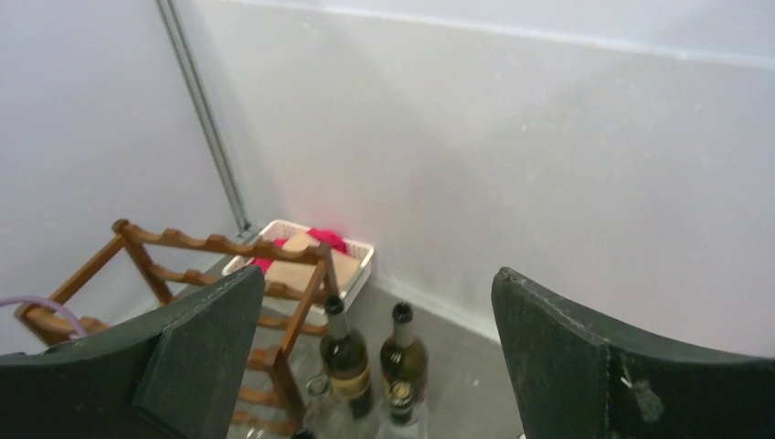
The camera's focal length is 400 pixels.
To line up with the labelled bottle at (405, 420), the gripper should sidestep right.
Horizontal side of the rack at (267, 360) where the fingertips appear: right
